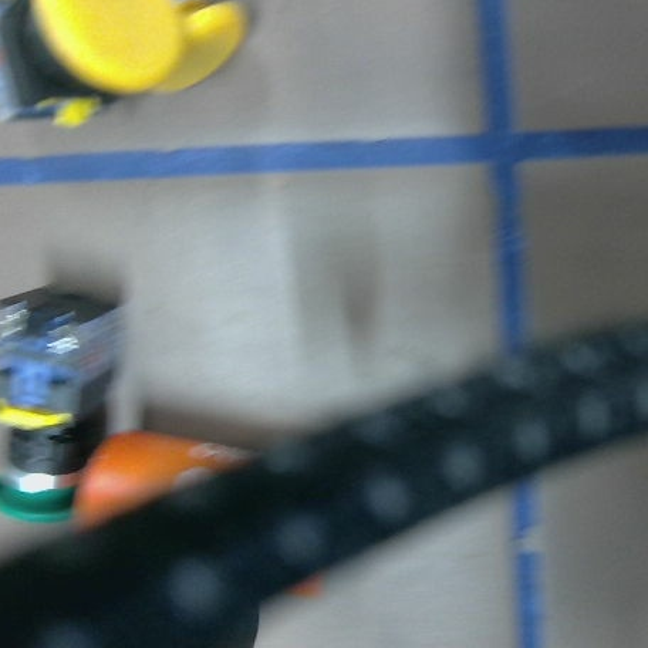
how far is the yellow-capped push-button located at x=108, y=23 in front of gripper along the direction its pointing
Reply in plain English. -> The forward offset of the yellow-capped push-button located at x=108, y=23 from the gripper's fingertips along the approach axis is 3.1 centimetres.
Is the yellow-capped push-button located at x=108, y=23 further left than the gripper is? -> Yep.
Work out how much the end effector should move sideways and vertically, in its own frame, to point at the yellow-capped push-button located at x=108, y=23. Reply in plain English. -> The sideways and vertical offset from the gripper's axis to the yellow-capped push-button located at x=108, y=23 is 9.1 centimetres left and 13.2 centimetres up.
